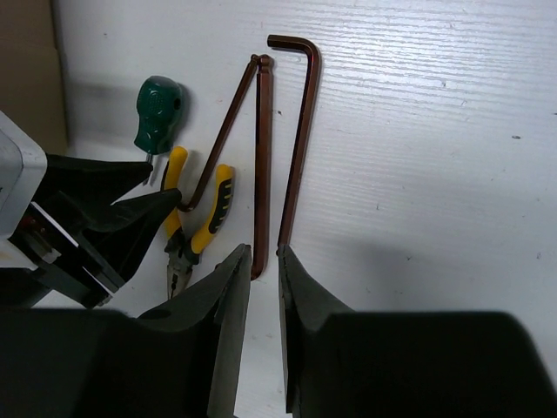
Operator: Which side of the pliers seen at x=204, y=239, right or left from the camera's view, is nearer to the larger hex key seen at x=300, y=131 for a hand to reach in?
Robot: Right.
Operator: Sliding a ruler held flat across the picture from its bottom edge upward, which of the larger hex key seen at x=300, y=131 or the pliers seen at x=204, y=239 does the ruler reach first?
Robot: The pliers.
Operator: Suppose the larger hex key seen at x=300, y=131 is pushed on its left side, camera view. Does it slide toward the pliers seen at x=204, y=239?
Robot: No.
